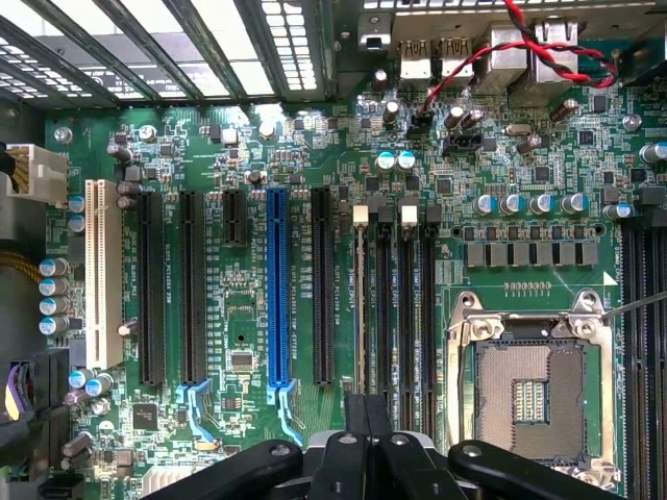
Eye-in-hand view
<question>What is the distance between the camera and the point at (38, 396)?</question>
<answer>Approx. 7.0 in.</answer>
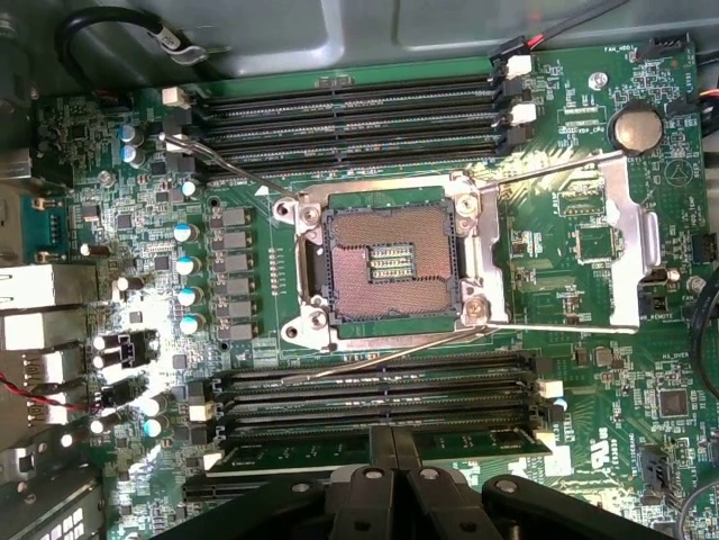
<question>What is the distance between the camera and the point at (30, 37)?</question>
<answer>Approx. 6.3 in.</answer>
